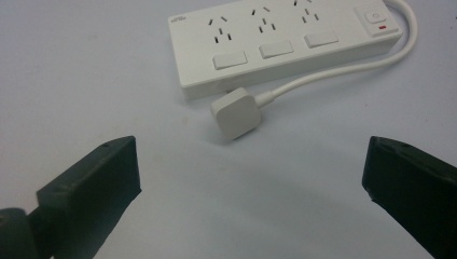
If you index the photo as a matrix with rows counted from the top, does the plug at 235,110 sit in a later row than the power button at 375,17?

yes

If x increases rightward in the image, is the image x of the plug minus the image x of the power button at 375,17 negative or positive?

negative

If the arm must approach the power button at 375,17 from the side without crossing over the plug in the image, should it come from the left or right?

right

